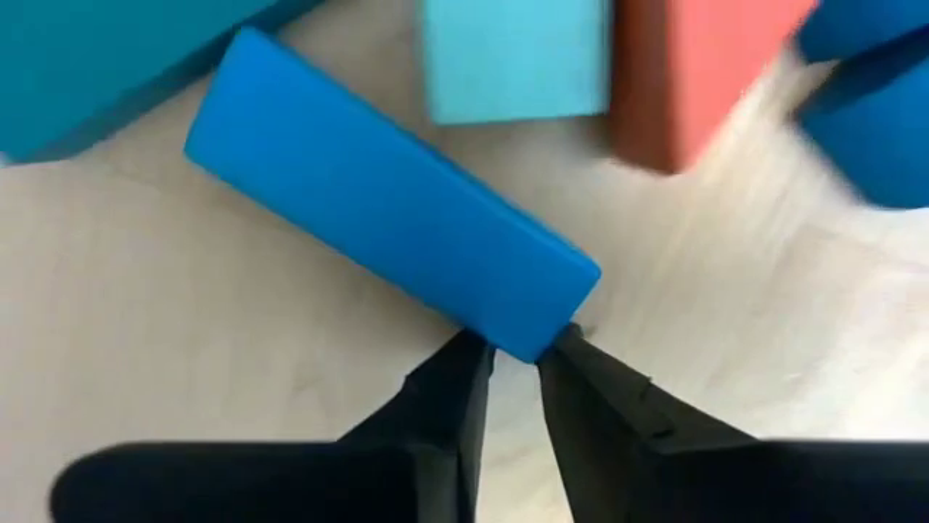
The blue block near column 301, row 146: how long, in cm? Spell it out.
Eight centimetres

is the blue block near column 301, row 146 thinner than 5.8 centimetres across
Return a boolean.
True

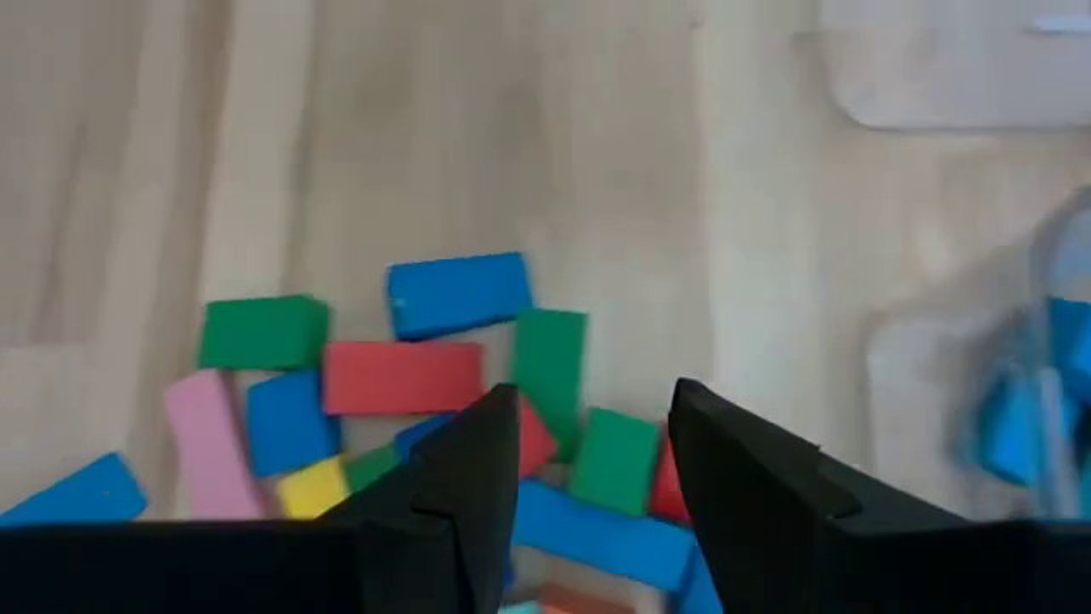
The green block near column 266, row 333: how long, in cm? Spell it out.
Six centimetres

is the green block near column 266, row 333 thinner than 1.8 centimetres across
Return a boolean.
False

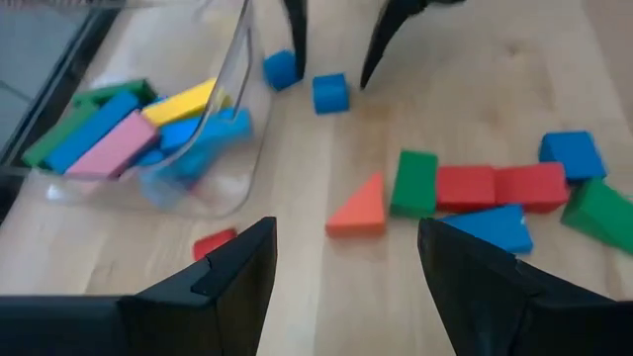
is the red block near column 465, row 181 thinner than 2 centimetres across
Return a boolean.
False

